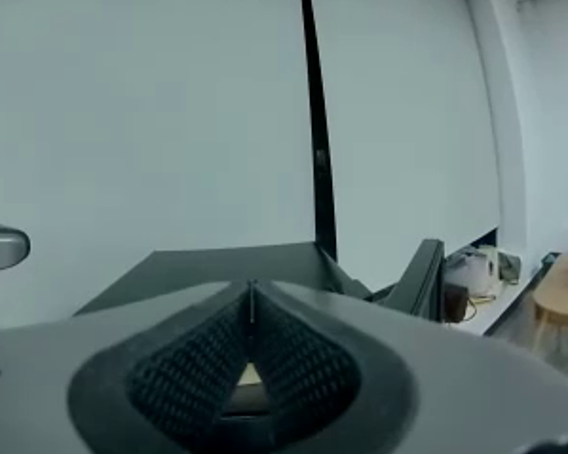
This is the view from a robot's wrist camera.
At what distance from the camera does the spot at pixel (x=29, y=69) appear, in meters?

Roughly 0.586 meters.

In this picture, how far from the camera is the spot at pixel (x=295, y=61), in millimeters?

1043 millimeters, roughly.

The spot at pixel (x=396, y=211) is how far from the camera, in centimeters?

Looks like 140.0 centimeters.

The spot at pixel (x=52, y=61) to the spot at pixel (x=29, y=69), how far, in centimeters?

Around 7.8 centimeters, point to point.

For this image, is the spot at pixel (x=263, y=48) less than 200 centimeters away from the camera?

Yes.

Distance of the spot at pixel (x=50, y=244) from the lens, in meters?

Roughly 0.727 meters.

